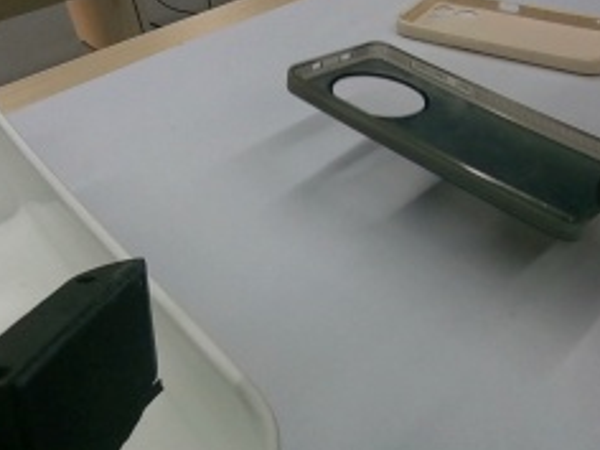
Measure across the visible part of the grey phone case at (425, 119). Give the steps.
Actual size ≈ 15.3 cm
Endpoints: (300, 64), (597, 196)
Size in pixels = √((597 - 300)² + (196 - 64)²) = 325 px
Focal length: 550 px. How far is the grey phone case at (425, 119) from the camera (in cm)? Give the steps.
Depth = focal length × actual size / size in pixels = 550 × 15.3 / 325 = 25.9 cm
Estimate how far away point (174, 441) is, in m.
0.200
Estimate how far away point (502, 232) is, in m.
0.272
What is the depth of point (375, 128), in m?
0.247
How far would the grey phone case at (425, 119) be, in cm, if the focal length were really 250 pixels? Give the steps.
Depth = focal length × actual size / size in pixels = 250 × 15.3 / 325 = 11.8 cm
